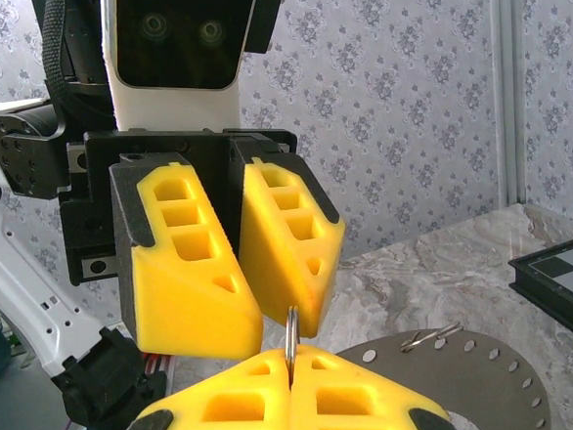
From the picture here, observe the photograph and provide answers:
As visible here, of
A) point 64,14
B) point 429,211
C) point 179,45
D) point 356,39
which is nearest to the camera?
point 179,45

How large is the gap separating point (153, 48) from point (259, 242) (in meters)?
0.075

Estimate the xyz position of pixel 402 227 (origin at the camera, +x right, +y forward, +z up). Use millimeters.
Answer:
(246, 812, -26)

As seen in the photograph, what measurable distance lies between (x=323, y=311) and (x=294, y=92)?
2.070 feet

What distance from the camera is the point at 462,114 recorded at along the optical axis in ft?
2.475

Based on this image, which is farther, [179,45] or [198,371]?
[198,371]

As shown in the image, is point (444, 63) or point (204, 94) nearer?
point (204, 94)

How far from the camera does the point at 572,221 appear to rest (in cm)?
67.2

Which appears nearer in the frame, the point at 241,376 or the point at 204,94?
the point at 241,376

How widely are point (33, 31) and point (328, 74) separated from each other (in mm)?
475

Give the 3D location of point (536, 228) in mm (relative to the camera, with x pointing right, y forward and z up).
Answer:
(445, 674, -24)

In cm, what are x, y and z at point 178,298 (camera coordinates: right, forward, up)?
(-2.8, 9.7, -2.1)

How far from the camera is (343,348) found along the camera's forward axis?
53.1 centimetres

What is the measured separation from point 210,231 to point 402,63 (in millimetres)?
697

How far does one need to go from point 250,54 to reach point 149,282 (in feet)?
2.062

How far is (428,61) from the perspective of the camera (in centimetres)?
70.9

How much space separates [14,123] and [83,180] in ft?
0.430

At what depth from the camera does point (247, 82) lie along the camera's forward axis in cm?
66.8

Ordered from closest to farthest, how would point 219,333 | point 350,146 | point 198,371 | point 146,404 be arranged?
1. point 219,333
2. point 146,404
3. point 198,371
4. point 350,146

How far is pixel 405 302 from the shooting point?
23.00 inches

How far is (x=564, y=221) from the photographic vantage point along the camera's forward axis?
0.674 meters

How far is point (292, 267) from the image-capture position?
0.361 feet

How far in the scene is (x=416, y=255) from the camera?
2.284 ft
